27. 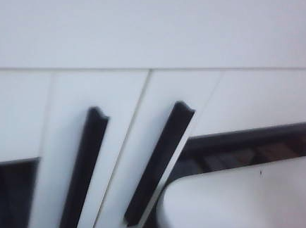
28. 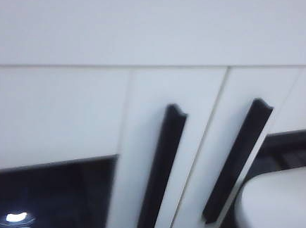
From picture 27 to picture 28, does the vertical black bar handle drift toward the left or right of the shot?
right
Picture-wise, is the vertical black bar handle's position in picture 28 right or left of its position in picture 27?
right
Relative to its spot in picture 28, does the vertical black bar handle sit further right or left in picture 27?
left
